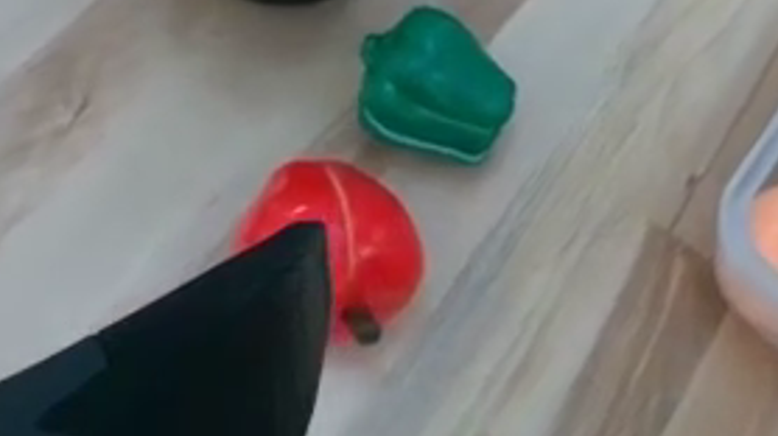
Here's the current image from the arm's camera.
Which way must the red fruit located at x=320, y=191 move to reach the green pepper, left or right?
right

is the green pepper more than 7.4 centimetres across
no

To get the red fruit located at x=320, y=191 onto the green pepper, is the required image direction down or up?
up

